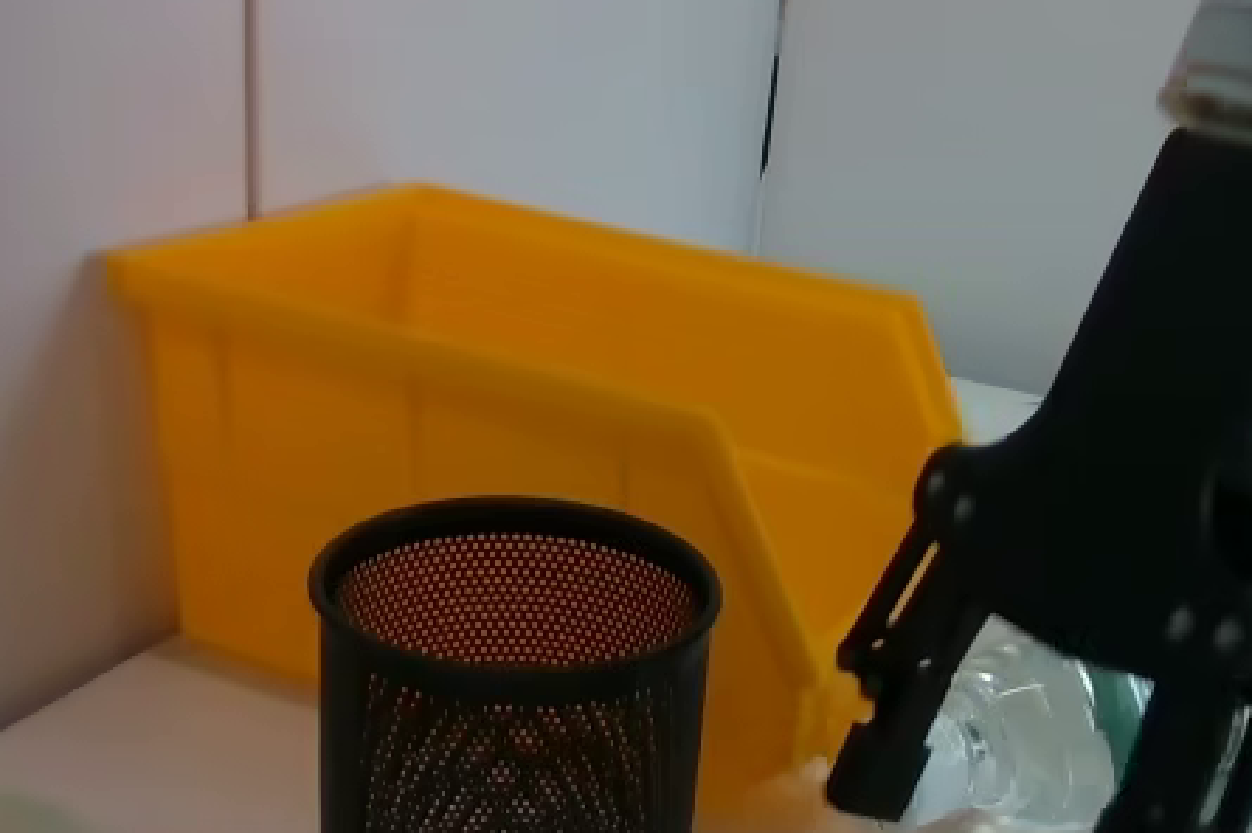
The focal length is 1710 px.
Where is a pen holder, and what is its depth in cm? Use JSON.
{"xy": [510, 640], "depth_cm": 39.2}
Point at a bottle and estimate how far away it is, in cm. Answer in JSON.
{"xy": [1031, 744], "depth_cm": 45.0}
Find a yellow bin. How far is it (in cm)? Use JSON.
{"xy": [398, 344], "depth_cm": 42.8}
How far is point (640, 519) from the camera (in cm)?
38.1
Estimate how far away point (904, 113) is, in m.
0.836
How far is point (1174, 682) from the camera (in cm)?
29.4
